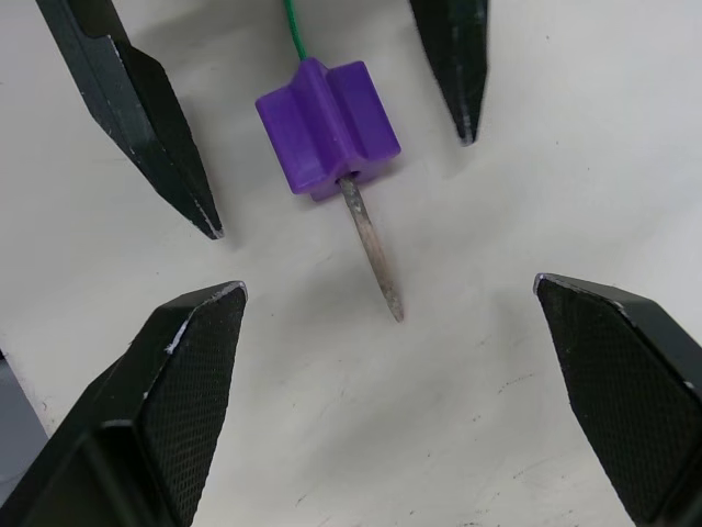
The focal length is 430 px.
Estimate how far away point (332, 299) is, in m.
0.12
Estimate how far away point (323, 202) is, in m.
0.13
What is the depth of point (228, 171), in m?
0.13
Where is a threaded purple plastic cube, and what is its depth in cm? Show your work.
Location: (325, 121)
Endpoints: (301, 63), (348, 173)
Span in pixels = sqrt((348 - 301)^2 + (173 - 63)^2) = 120 px
Real span: about 3.1 cm
Depth = focal length * real span / span in pixels = 430 * 3.1 / 120 = 11.1 cm
